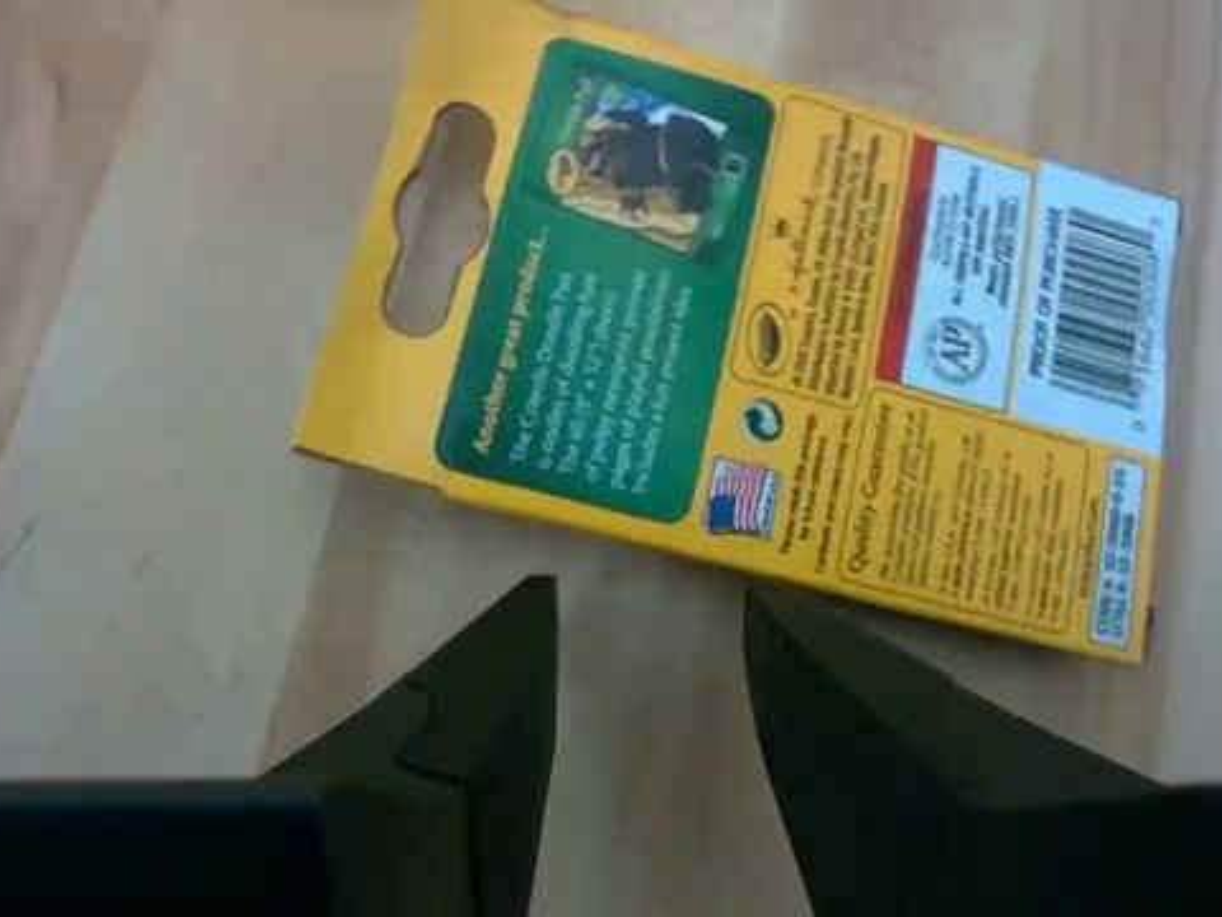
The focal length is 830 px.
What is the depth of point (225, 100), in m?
0.119
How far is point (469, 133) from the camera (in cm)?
11.1
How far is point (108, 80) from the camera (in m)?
0.117
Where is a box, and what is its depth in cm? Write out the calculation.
Location: (787, 365)
Edge pixels: (368, 213), (1160, 452)
Apparent span = sqrt((1160 - 368)**2 + (452 - 213)**2) = 827 px
Physical span ~ 11.4 cm
Depth = focal length * physical span / apparent span = 830 * 11.4 / 827 = 11.4 cm
